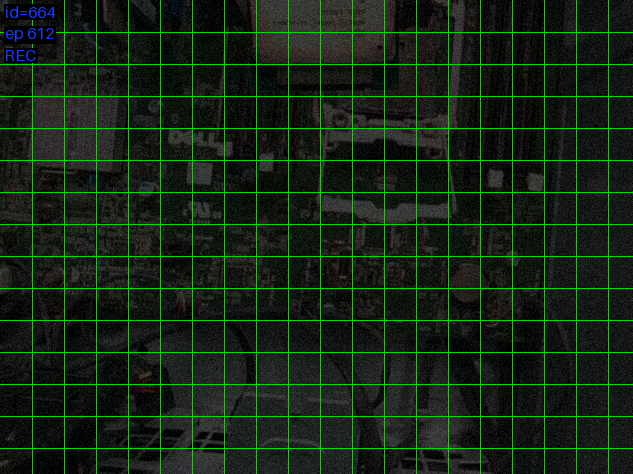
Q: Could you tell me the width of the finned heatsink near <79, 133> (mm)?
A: 47 mm
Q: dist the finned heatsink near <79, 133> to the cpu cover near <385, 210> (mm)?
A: 162 mm
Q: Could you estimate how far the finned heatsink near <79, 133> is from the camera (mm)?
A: 262 mm
